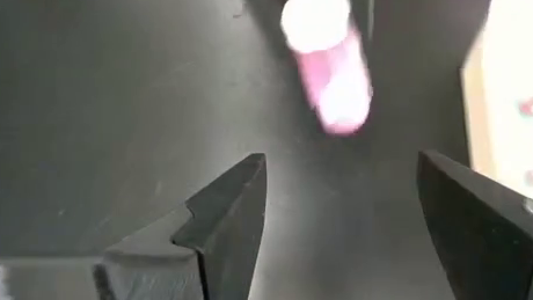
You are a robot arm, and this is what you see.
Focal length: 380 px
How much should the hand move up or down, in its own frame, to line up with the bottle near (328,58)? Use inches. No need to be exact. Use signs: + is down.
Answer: -1
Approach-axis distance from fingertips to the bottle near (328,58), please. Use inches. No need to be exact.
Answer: 1
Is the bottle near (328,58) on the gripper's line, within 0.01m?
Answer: No
